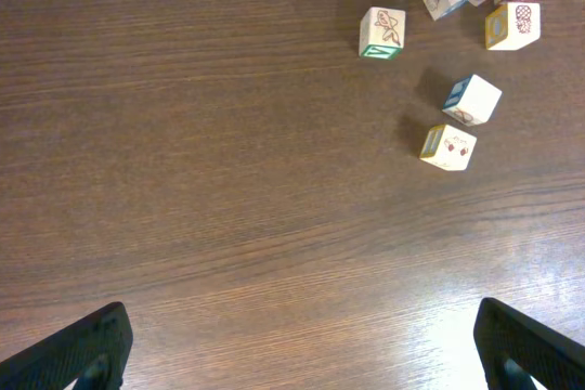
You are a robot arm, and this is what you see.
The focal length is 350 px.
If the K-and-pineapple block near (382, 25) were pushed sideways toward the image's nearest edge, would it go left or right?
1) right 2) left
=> 1
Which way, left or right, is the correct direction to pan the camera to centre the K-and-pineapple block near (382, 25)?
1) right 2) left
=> 1
